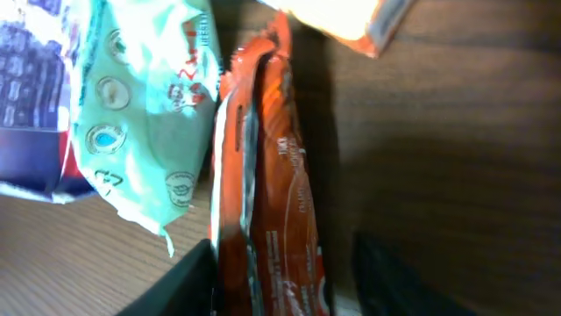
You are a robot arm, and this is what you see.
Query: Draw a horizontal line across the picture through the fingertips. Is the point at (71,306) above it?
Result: No.
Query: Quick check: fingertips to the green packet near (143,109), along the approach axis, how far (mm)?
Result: Something like 34 mm.
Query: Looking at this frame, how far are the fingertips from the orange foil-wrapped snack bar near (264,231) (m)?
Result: 0.020 m away.
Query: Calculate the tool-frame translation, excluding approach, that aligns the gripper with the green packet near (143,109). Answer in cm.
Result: Go 5.1 cm to the left and 4.3 cm up.
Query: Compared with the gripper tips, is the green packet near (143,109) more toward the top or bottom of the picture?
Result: The green packet near (143,109) is closer to the top edge than the gripper tips.
